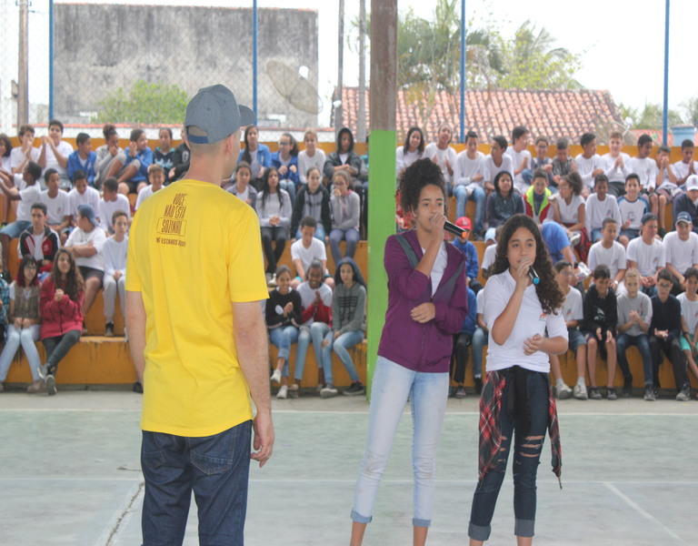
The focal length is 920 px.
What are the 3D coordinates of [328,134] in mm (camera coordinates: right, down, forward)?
(-485, -3288, 21938)

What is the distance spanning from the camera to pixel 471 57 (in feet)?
90.1

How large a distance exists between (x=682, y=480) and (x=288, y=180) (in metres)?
7.76

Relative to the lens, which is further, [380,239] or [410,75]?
[410,75]

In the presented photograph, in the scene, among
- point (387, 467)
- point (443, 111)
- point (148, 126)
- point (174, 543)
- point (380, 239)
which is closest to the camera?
point (174, 543)

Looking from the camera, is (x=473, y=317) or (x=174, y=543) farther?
(x=473, y=317)

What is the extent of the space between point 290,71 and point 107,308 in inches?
324

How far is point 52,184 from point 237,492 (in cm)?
956

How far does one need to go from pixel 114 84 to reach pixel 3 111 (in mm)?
9840

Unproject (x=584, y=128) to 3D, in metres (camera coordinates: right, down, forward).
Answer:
(8.49, -5.18, 33.28)

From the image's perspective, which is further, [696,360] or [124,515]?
[696,360]

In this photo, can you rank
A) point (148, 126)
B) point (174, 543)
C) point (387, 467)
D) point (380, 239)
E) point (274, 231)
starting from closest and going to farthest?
point (174, 543) < point (387, 467) < point (380, 239) < point (274, 231) < point (148, 126)

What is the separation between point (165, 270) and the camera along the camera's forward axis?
9.46 ft

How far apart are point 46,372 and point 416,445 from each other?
626 centimetres

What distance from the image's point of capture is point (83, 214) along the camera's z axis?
35.3ft

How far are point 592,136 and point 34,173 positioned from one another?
777cm

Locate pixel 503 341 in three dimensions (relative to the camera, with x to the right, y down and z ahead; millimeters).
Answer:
(701, 310, 4184)

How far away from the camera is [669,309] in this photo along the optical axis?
10.0 meters

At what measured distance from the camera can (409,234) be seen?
452cm

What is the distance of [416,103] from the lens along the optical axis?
30172 mm

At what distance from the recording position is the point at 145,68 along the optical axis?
28.2 m

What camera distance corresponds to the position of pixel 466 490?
5691 millimetres

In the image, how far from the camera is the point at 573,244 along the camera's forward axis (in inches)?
463
